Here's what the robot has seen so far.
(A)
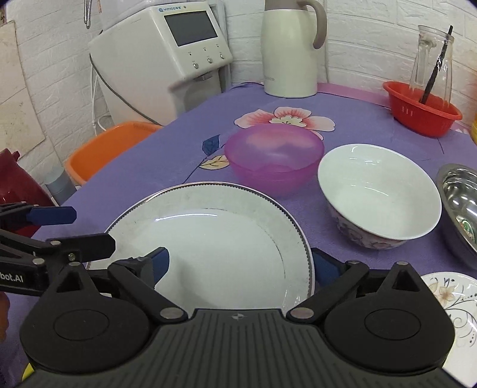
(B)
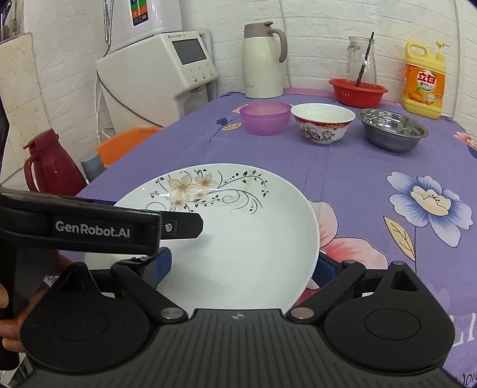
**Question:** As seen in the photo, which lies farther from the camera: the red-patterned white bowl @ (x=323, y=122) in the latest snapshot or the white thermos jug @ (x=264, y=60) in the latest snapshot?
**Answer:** the white thermos jug

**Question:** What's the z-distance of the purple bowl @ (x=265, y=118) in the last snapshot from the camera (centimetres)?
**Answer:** 36.5 centimeters

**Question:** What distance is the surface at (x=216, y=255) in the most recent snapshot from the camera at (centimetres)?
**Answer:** 14.8 centimeters

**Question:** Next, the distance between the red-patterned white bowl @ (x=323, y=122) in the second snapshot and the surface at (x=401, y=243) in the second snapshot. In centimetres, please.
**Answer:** 20.1 centimeters

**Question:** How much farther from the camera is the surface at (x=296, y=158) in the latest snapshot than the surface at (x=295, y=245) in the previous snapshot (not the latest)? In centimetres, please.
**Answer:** 18.4 centimeters

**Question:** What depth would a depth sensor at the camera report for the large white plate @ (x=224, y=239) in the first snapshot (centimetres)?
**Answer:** 16.0 centimeters

